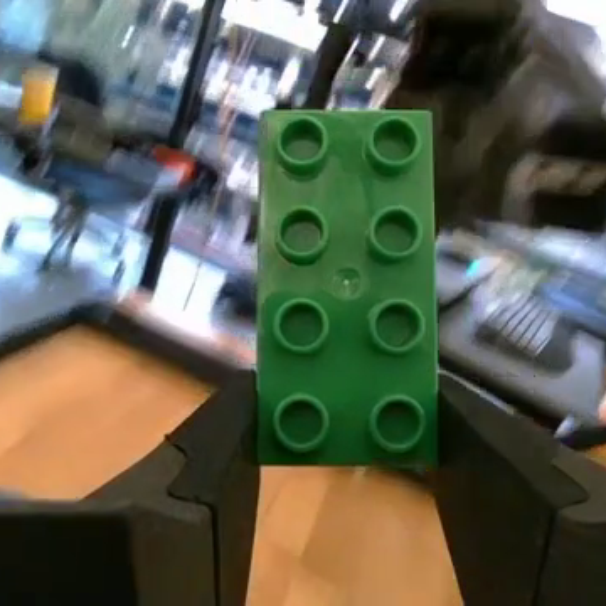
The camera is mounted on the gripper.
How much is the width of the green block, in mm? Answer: 32
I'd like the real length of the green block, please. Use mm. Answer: 65
